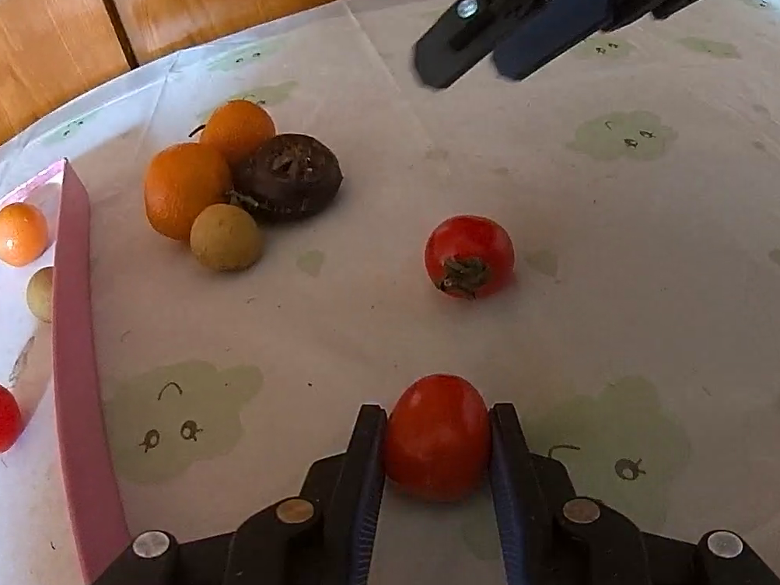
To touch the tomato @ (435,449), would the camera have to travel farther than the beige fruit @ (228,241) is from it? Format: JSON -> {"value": "no"}
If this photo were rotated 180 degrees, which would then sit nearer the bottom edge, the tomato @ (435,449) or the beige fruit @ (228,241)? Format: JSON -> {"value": "the beige fruit"}
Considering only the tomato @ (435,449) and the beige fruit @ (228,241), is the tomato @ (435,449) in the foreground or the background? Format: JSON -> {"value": "the foreground"}
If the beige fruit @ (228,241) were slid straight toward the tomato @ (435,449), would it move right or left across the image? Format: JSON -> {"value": "right"}
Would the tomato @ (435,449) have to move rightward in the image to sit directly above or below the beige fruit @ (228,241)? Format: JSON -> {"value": "no"}
